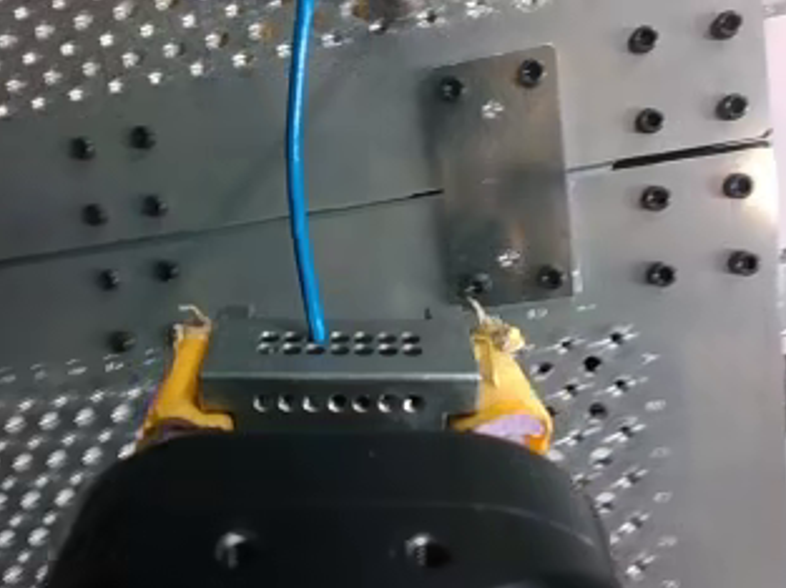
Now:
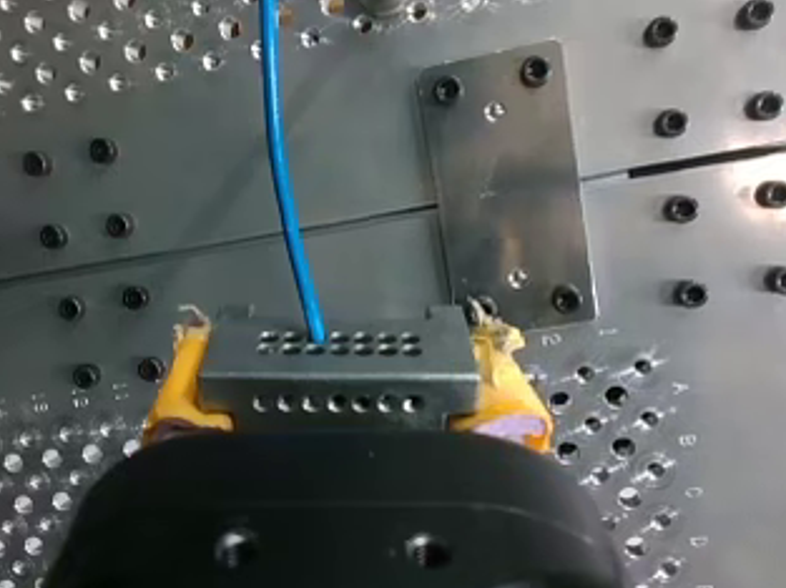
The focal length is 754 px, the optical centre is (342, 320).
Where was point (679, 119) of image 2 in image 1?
[656, 117]
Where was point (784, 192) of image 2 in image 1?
[746, 184]
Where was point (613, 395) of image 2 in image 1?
[591, 365]
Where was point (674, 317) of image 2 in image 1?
[646, 295]
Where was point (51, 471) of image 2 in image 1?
[84, 429]
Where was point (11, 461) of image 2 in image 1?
[48, 419]
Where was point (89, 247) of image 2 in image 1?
[126, 225]
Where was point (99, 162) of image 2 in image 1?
[139, 147]
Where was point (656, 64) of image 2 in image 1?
[639, 68]
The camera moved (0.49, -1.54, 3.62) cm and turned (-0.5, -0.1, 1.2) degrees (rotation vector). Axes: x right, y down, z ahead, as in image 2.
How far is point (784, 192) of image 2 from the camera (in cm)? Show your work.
In image 1: (746, 184)
Lens distortion: small
Without the rotation = (746, 184) rotated by (0.5, 0.1, -1.2) degrees = (745, 169)
Disparity in x = 745 - 784 = -39 px
Pixels from centre = 745 - 342 = 403 px
Depth = (focal length * move right - pixels from centre * move ahead) / disparity = (754 * 0.49 - 403 * 3.62) / (-39) = (369.46 - 1458.86) / (-39) = -1089.4 / (-39) = 27.9 cm
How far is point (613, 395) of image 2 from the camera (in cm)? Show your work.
In image 1: (591, 365)
Lens distortion: small
Without the rotation = (591, 365) rotated by (0.5, 0.1, -1.2) degrees = (593, 353)
Disparity in y = 353 - 395 = -42 px
Pixels from centre = 353 - 320 = 33 px
Depth = (focal length * move down - pixels from centre * move ahead) / disparity = (754 * (-1.54) - 33 * 3.62) / (-42) = (-1161.16 - 119.46) / (-42) = -1280.62 / (-42) = 30.5 cm
